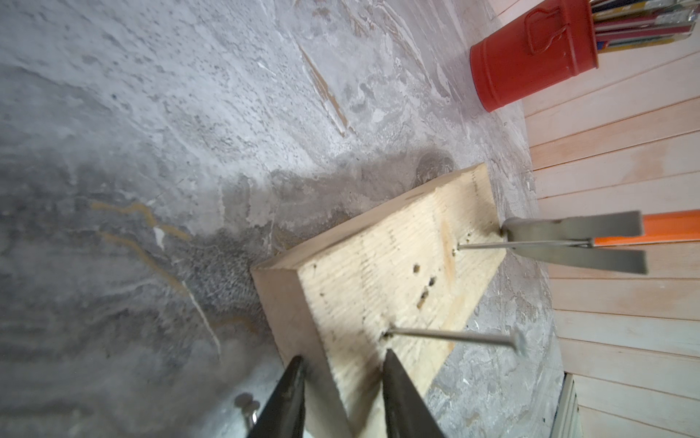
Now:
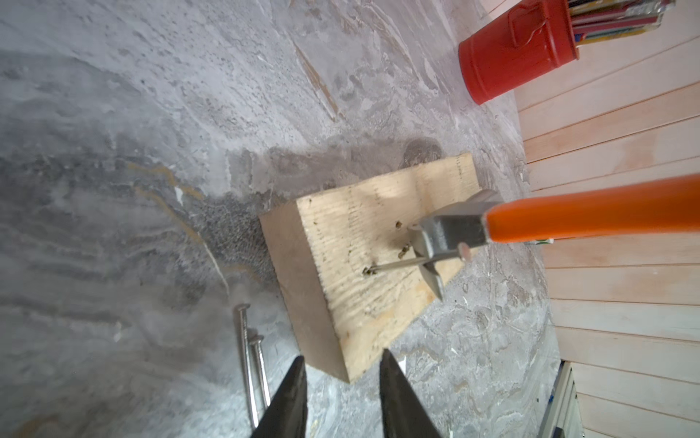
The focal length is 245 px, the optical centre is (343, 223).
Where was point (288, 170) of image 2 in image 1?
[292, 196]
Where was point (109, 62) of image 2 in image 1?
[69, 73]
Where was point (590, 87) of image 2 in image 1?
[600, 95]
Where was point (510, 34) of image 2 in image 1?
[527, 40]
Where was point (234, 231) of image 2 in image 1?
[227, 275]
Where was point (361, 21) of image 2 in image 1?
[373, 23]
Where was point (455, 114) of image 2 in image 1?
[467, 123]
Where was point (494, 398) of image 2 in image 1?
[504, 425]
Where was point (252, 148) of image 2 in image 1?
[250, 173]
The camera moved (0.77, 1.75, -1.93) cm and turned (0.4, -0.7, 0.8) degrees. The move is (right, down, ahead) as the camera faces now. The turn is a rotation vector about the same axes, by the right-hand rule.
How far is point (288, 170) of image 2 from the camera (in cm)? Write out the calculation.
Match in image 1: (292, 196)
Lens distortion: small
Corrected for the turn = (292, 196) rotated by (-0.4, 0.7, -0.8) degrees = (295, 198)
Shift in y = 198 - 170 = 28 px
Pixels from centre = 198 - 223 = -25 px
Depth = (focal length * move down - pixels from centre * move ahead) / shift = (245 * 1.75 - (-25) * (-1.93)) / 28 = (428.75 - 48.25) / 28 = 380.5 / 28 = 13.6 cm
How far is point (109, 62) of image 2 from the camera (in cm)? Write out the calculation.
Match in image 1: (69, 73)
Lens distortion: small, but non-square pixels can throw off triangulation
Estimated depth ~ 9.6 cm
